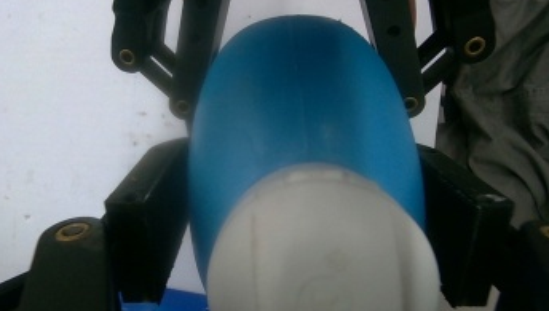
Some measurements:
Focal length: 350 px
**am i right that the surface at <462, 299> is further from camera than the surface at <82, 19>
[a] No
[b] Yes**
[a]

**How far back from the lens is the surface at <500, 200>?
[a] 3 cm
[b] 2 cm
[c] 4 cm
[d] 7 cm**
[d]

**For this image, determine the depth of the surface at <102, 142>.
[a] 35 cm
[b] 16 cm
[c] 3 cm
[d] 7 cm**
[a]

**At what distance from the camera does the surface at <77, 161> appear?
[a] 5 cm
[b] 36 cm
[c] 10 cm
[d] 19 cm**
[b]

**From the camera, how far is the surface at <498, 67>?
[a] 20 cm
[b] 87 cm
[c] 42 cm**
[c]

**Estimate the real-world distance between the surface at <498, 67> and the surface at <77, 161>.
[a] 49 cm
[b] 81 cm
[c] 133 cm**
[a]

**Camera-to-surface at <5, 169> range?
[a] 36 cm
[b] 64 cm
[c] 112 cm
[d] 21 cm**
[a]

